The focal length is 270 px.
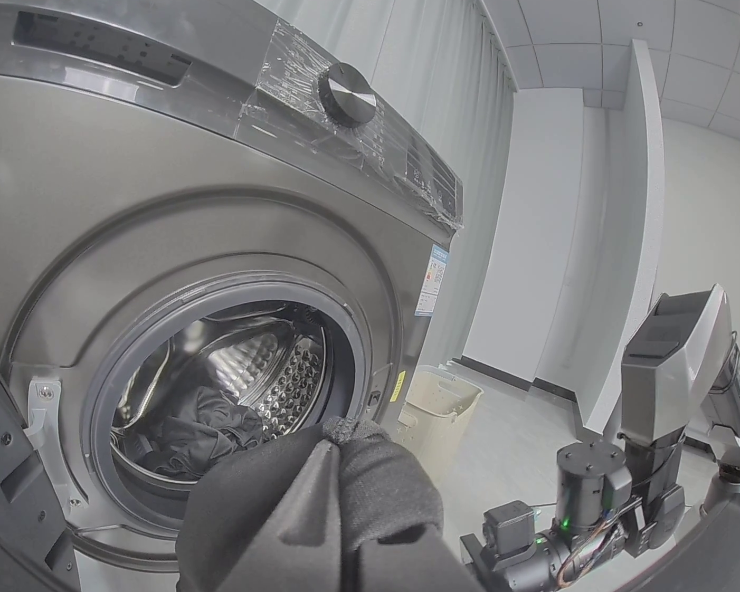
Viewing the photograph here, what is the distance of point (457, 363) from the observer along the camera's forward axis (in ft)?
8.189

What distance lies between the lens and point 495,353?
2.371 meters

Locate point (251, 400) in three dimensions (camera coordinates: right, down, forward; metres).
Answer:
(-0.271, 0.243, 0.574)

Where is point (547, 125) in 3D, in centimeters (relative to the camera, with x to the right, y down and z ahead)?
(174.9, -162.8, 214.6)

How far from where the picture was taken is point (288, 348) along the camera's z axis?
0.626 m

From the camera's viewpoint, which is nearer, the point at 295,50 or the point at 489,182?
the point at 295,50

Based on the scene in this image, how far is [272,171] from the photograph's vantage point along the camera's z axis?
0.190 meters

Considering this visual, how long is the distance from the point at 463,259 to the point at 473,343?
0.915 metres

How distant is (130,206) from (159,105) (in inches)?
2.60

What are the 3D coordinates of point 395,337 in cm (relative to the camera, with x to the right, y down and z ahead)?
(3.7, 6.1, 40.0)

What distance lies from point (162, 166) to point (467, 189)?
1898mm

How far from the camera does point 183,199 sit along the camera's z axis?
153 mm

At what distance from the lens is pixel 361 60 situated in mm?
846

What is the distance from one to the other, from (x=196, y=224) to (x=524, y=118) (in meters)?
3.177

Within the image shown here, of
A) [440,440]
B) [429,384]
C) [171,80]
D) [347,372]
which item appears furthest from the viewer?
[429,384]

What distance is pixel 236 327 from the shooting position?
50.9cm

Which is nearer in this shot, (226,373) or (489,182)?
(226,373)

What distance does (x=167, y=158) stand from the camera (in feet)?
0.435

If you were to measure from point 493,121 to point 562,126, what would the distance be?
889mm

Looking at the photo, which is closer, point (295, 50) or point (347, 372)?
point (295, 50)

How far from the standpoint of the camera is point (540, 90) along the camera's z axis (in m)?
2.158

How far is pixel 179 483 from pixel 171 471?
0.129ft

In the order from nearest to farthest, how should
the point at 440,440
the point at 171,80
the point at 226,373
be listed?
the point at 171,80 → the point at 226,373 → the point at 440,440
